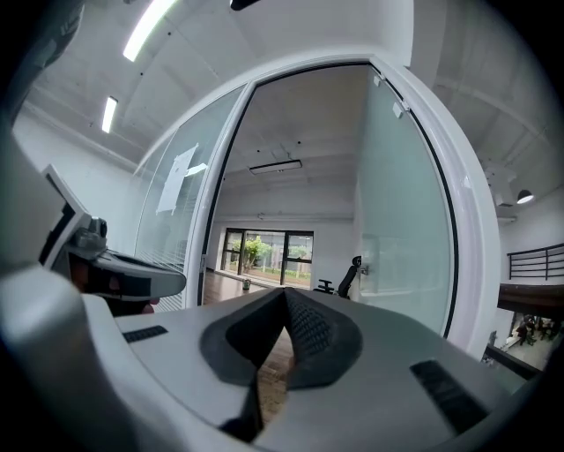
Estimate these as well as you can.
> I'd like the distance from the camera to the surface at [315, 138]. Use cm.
249.6
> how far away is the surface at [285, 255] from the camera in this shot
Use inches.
161.1
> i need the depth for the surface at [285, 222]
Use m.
4.218
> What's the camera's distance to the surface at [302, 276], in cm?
371.8
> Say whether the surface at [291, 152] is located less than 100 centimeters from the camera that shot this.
nope
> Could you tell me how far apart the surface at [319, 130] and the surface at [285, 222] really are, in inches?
107.3
